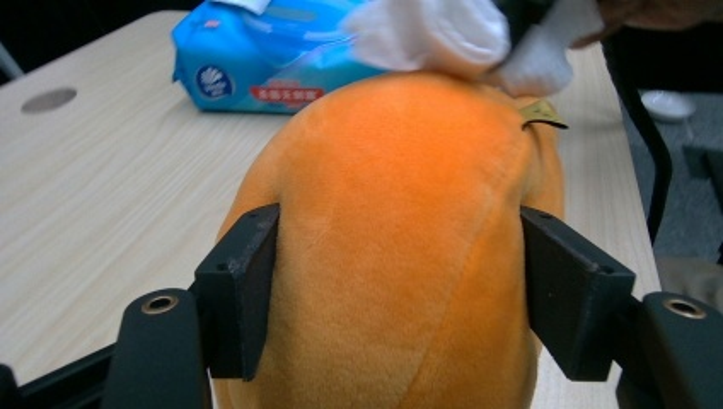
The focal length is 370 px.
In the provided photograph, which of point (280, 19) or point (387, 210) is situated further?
point (280, 19)

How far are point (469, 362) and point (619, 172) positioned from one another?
0.757ft

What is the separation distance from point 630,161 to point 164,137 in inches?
13.71

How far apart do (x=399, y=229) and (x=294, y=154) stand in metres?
0.034

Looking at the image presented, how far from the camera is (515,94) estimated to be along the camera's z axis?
0.117 metres

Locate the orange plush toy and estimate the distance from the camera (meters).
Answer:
[384,256], 0.072 meters

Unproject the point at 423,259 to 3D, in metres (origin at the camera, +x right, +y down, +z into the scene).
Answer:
(0.012, 0.011, 0.071)

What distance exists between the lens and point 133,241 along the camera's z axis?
0.742ft

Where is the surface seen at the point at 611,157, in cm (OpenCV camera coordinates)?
(17.0, -3.1, 24.7)

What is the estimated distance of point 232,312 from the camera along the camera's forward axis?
0.220 feet

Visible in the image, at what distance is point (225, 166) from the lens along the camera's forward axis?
27.1 cm

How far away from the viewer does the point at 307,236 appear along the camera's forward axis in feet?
0.256

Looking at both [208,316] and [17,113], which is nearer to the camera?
[208,316]

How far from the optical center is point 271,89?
0.288 metres

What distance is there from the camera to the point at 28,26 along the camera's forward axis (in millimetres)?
1439

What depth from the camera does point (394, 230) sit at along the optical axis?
0.074 m

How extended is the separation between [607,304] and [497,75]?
0.073 metres

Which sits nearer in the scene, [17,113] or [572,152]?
[572,152]
